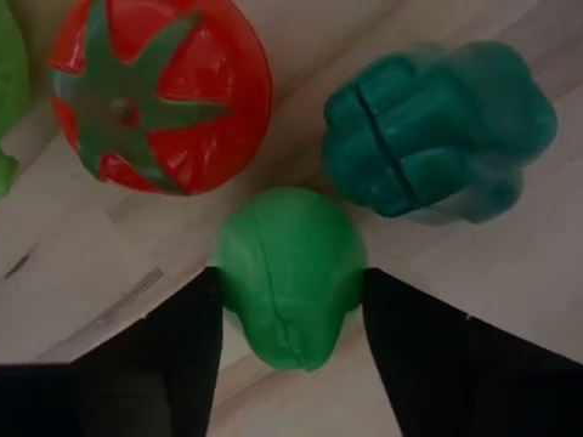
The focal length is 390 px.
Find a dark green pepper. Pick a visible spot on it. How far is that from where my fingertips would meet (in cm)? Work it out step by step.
Where the fingertips would meet: pixel (293, 290), depth: about 11.0 cm
Dark green pepper: pixel (431, 135), depth: about 7.1 cm
Ahead = object depth - fingertip depth = 7.1 - 11.0 = -3.9 cm
Right of the fingertips: about 2.1 cm
Down from the fingertips: about -3.5 cm
Distance = sqrt(ahead^2 + right^2 + down^2) = sqrt((-3.9)^2 + 2.1^2 + (-3.5)^2) = 5.6 cm
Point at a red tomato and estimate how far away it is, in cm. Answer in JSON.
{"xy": [158, 92], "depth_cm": 8.0}
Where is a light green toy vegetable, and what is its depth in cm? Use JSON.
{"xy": [290, 293], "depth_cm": 9.9}
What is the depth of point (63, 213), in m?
0.150
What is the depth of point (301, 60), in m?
0.118
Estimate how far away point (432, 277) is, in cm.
14.2
